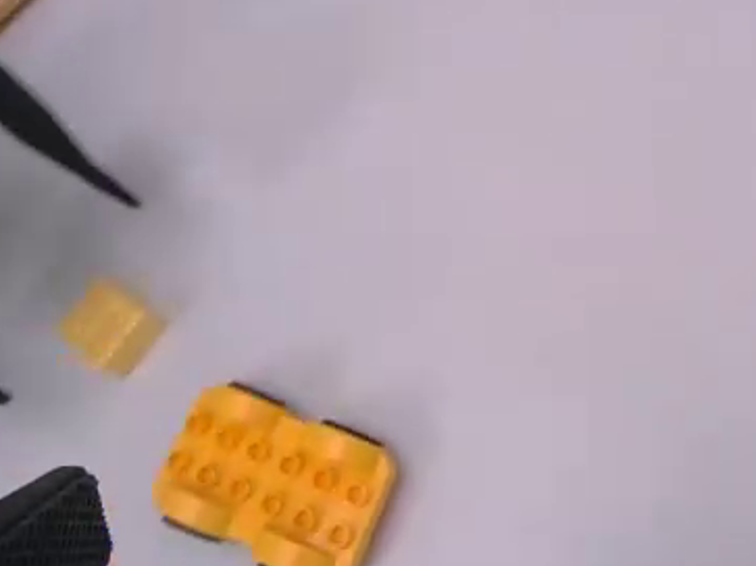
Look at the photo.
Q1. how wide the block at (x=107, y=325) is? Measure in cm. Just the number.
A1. 3.9

